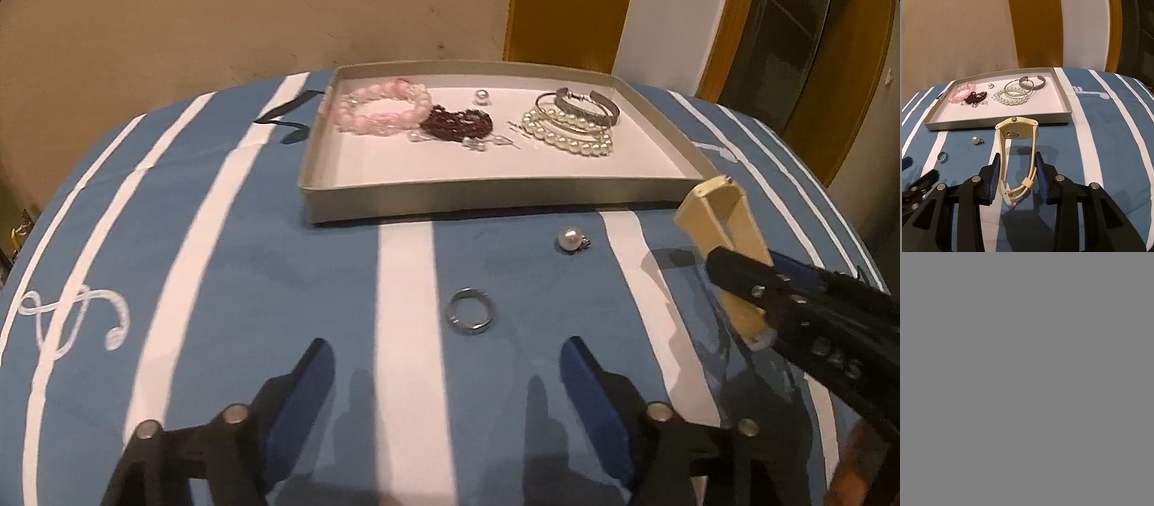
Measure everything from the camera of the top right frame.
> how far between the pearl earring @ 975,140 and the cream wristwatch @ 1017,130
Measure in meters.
The distance is about 0.087 m.
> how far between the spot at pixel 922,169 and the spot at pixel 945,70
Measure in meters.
The distance is about 0.444 m.
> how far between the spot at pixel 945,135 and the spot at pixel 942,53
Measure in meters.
The distance is about 0.394 m.
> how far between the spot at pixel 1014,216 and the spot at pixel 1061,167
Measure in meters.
The distance is about 0.087 m.
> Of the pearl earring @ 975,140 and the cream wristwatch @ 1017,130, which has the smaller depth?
Looks like the cream wristwatch.
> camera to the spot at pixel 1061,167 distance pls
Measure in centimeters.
14.9 cm from the camera.
